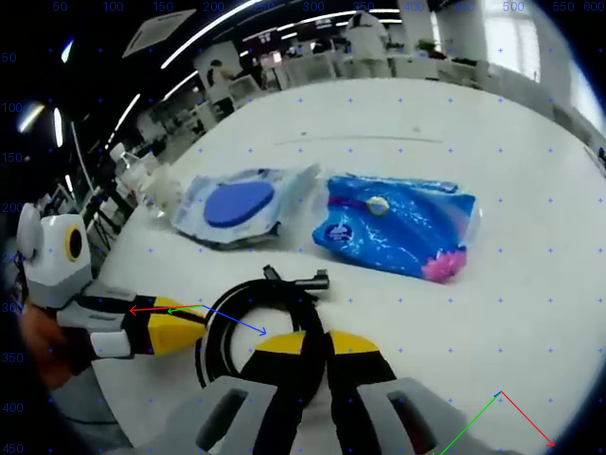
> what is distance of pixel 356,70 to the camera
About 191.1 cm
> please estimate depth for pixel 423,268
About 13.7 cm
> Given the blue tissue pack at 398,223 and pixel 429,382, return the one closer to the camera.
Pixel 429,382
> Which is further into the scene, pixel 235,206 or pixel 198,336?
Pixel 235,206
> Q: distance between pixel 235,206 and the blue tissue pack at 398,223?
About 18.3 cm
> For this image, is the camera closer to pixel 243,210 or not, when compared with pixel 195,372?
No
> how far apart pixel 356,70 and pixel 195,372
About 299.5 cm
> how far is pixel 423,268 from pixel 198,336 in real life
About 18.2 cm
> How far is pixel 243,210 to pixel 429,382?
About 23.7 cm
